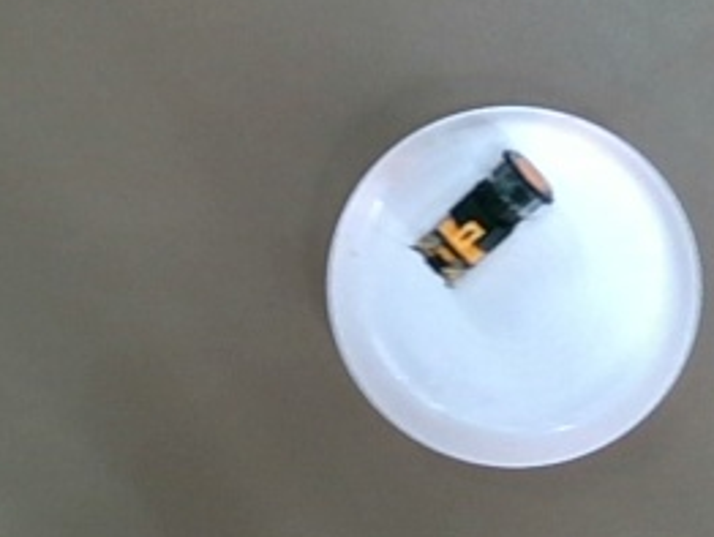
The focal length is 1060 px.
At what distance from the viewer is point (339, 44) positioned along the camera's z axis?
1.767ft

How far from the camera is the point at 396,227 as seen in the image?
546 millimetres

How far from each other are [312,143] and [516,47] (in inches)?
4.59

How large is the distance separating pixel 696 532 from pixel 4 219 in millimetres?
409

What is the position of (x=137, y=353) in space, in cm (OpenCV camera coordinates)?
(-12.0, 4.6, 59.1)

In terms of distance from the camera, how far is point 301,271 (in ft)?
1.855

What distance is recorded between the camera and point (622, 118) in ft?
1.705

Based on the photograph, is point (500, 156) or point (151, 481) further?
point (151, 481)

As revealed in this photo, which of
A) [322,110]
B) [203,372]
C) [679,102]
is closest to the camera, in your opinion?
[679,102]

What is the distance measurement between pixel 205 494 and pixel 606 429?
0.735ft

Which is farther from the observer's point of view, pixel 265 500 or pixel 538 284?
pixel 265 500

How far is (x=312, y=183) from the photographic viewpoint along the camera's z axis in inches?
21.87

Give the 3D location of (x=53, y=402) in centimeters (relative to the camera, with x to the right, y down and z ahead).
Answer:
(-16.9, 7.4, 60.6)

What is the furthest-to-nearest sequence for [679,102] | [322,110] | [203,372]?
1. [203,372]
2. [322,110]
3. [679,102]

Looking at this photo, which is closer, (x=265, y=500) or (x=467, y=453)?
(x=467, y=453)

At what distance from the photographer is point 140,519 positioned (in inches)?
24.01

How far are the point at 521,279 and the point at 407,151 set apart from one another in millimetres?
88

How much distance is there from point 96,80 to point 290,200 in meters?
0.122

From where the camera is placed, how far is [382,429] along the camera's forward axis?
574mm

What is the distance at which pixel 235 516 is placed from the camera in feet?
1.965

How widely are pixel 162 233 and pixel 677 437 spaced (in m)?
0.293

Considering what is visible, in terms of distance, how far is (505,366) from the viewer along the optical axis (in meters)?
0.551

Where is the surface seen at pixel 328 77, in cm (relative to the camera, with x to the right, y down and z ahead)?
(-1.4, -9.9, 54.3)
